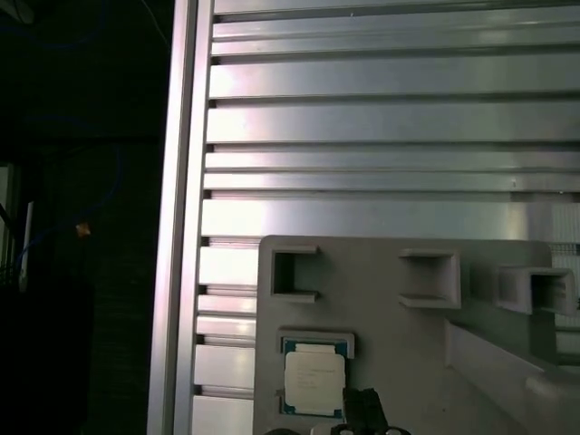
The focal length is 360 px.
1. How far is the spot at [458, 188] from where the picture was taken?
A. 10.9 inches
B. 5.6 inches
A. 10.9 inches
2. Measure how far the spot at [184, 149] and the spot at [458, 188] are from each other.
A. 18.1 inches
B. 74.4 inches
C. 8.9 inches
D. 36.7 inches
C. 8.9 inches
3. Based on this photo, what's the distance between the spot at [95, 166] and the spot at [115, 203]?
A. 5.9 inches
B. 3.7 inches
A. 5.9 inches
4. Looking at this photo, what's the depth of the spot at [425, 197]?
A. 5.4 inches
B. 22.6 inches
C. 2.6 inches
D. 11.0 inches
D. 11.0 inches
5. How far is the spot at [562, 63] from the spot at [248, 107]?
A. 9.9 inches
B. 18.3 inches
A. 9.9 inches
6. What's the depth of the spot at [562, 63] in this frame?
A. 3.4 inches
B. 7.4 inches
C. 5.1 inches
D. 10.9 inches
D. 10.9 inches
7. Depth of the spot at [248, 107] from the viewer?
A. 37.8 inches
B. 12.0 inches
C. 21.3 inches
B. 12.0 inches
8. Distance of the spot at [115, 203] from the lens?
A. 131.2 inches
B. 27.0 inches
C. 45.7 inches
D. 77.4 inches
C. 45.7 inches
